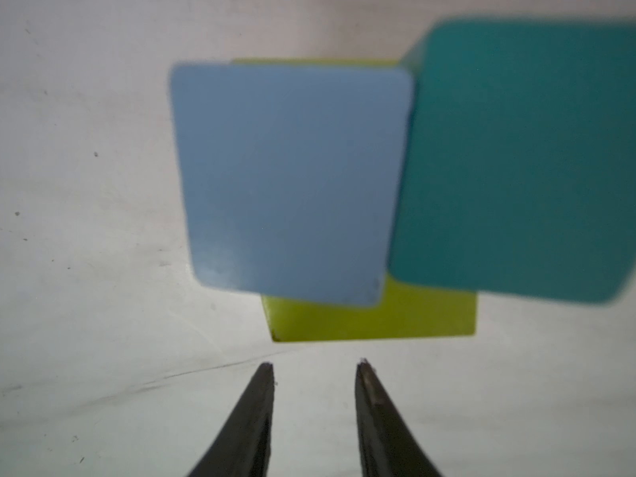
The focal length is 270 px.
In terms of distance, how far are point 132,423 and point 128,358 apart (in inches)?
2.46

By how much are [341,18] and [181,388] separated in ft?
0.668

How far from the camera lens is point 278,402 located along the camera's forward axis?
0.167 meters

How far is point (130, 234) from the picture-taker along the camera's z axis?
13.1 centimetres

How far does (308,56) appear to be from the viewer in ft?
0.303

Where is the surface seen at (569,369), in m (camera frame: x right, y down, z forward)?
(0.120, 0.058, 0.133)

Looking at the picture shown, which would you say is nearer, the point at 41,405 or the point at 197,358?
the point at 197,358

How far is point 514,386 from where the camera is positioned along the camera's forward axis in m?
0.141

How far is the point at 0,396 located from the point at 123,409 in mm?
105

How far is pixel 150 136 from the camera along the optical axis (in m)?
0.110

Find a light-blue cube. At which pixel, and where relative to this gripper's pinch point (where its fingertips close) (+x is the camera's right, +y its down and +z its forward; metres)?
(291, 182), offset (0.000, -0.053, -0.062)

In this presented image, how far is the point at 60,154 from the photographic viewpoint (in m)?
0.118

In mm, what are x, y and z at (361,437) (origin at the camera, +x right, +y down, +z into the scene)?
(14, 60, 89)

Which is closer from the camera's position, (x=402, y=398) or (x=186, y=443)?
(x=402, y=398)

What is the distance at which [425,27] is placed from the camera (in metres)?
0.086

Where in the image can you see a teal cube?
(539, 165)

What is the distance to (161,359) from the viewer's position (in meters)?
0.164

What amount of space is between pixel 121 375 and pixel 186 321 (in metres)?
0.072

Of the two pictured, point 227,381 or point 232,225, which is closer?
point 232,225
